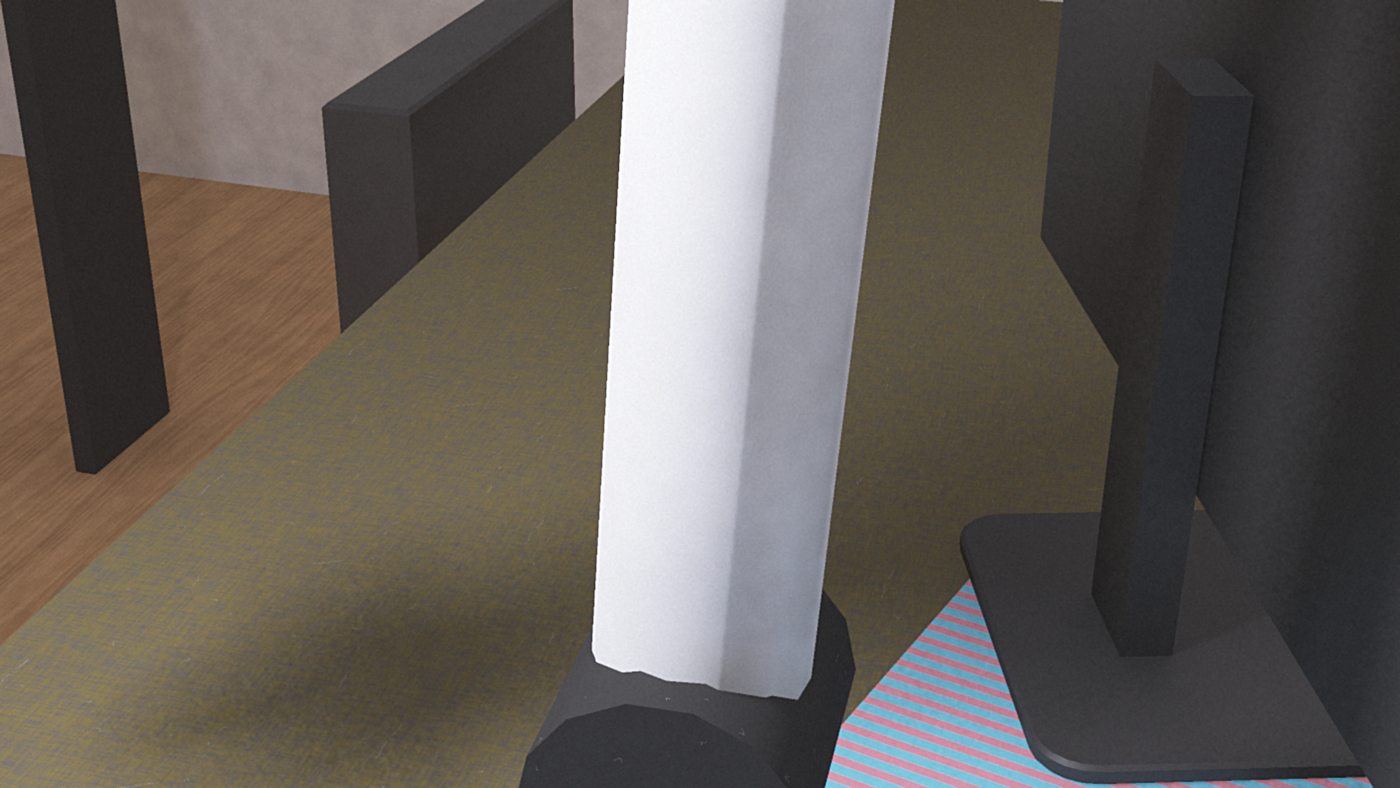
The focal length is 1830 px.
> Depth estimate for the monitor near (1221, 402), please. Give it in metres.
roughly 0.79m
> Of the surface at (147, 11) and the surface at (1077, 209), which lies nearer to the camera?
the surface at (1077, 209)
> I'm trying to tell which is farther from the camera, the surface at (1152, 421) or the surface at (1080, 507).
the surface at (1080, 507)
> Give the depth of the surface at (1120, 555) relative to the camera. Give it in metres.
roughly 0.85m
